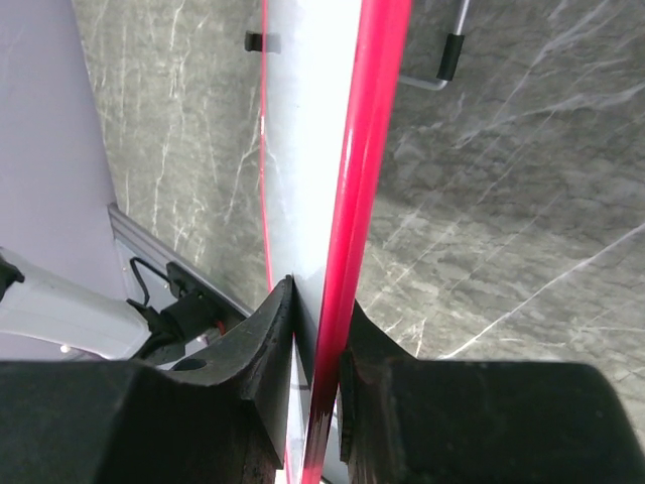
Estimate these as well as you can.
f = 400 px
The surface at (123, 311) farther than the small black clip at (253, 41) by?
A. 38 millimeters
B. 20 millimeters
C. 131 millimeters
D. 71 millimeters
Answer: C.
The surface at (568, 200) farther than the surface at (283, 369) by?
A. 667 millimeters
B. 310 millimeters
C. 144 millimeters
Answer: C.
The surface at (214, 39) farther than the surface at (454, 125) by?
A. 113 millimeters
B. 64 millimeters
Answer: A.
The surface at (120, 66) farther than the surface at (282, 300) by?
A. 393 millimeters
B. 583 millimeters
Answer: A.
If you stretched a string from the small black clip at (253, 41) straight to the surface at (283, 369), how long would it be?
A. 314 millimeters
B. 740 millimeters
C. 1134 millimeters
D. 482 millimeters
Answer: A.
Checking: how far is the surface at (282, 300) from the surface at (123, 311)?
A. 422 millimeters
B. 877 millimeters
C. 1824 millimeters
Answer: A.
